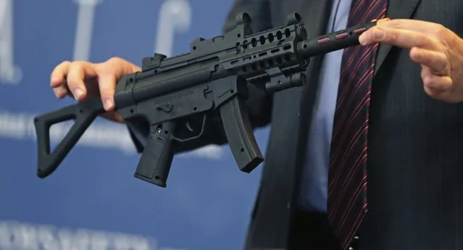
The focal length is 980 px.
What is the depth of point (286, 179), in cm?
147.2
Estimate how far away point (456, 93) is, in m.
1.207
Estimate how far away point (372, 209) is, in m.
1.347
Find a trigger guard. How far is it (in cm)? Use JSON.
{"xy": [195, 136], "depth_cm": 144.0}
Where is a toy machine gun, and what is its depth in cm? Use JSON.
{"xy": [199, 90], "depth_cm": 141.2}
